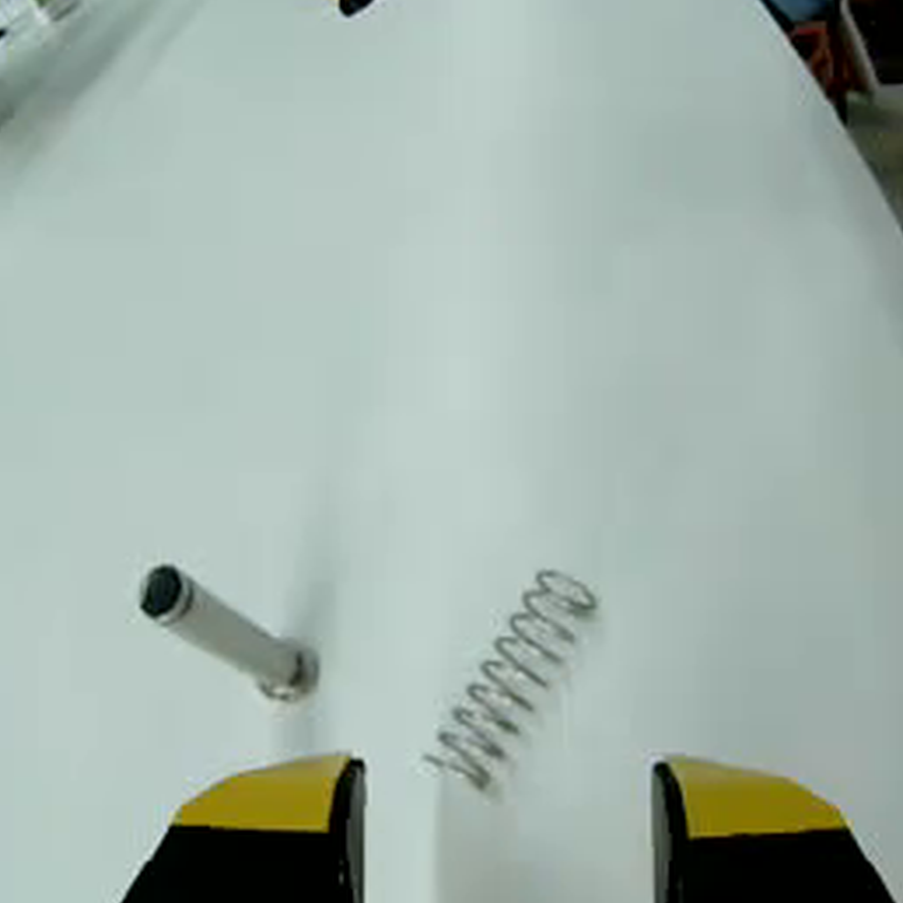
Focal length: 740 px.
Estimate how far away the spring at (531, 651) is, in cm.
17.5
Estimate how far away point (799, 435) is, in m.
0.185
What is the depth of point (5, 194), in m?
0.364
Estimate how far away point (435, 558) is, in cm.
18.6
